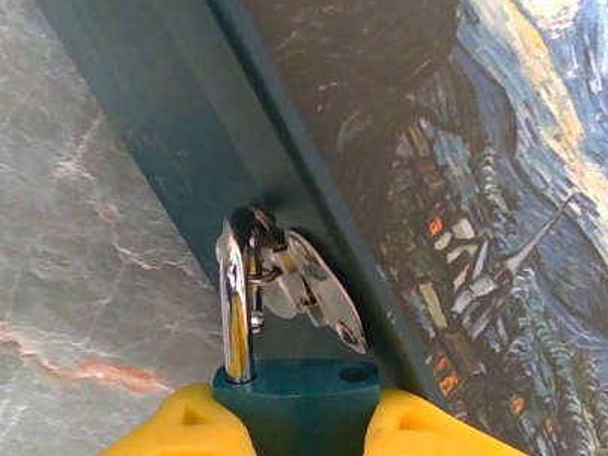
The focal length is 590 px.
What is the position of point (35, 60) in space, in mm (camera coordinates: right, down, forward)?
(-62, -39, 136)

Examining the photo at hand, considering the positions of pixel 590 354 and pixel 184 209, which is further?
pixel 184 209

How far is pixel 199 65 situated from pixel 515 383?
0.252 ft

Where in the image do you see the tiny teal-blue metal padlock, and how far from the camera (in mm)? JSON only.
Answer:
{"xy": [291, 393], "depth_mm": 82}

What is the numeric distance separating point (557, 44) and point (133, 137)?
3.63 inches

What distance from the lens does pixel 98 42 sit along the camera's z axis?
11.6 centimetres

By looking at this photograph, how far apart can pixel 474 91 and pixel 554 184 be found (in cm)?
2.5

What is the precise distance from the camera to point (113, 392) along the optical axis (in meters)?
0.152

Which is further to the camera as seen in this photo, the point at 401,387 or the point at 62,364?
the point at 62,364

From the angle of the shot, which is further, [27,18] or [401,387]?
[27,18]

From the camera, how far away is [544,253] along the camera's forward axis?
10.7 cm

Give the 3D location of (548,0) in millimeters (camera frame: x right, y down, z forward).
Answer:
(44, -41, 103)

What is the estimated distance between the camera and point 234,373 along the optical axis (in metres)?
0.087

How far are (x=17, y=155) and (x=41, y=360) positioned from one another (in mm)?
49

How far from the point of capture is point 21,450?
14.4cm

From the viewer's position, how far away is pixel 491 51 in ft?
0.321

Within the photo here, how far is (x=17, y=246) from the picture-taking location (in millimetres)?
138

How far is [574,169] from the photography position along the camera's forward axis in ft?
0.358

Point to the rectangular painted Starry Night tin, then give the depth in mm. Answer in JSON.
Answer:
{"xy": [509, 149], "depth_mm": 101}
